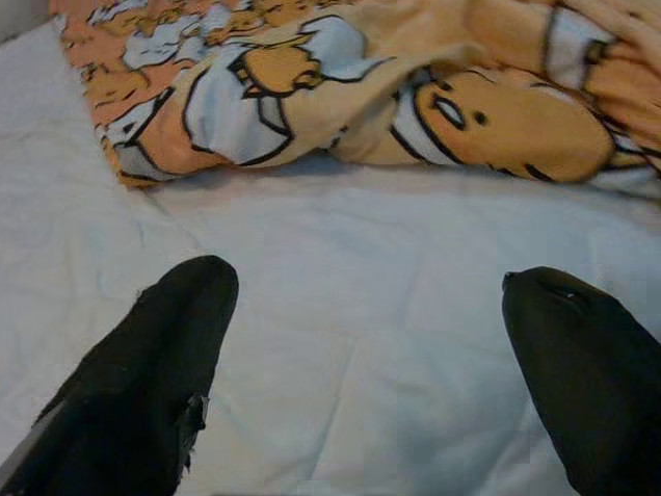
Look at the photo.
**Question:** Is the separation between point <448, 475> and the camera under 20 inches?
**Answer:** Yes.

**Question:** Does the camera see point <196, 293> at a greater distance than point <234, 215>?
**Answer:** No.

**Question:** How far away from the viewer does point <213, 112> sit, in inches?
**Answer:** 14.3

